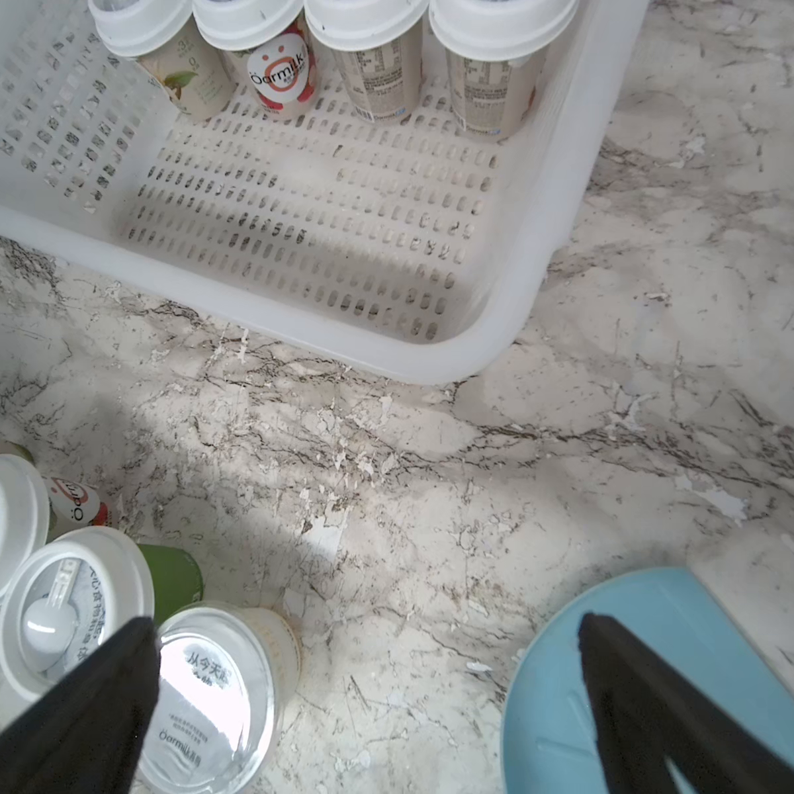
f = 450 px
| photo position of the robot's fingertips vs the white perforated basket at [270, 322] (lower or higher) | lower |
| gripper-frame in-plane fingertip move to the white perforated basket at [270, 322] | 4 centimeters to the left; 3 centimeters up |
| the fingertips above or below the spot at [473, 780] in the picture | above |
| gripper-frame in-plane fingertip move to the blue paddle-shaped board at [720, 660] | 16 centimeters to the right; 10 centimeters down |
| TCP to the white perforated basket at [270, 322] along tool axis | 10 centimeters |
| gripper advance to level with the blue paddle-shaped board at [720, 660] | 7 centimeters |
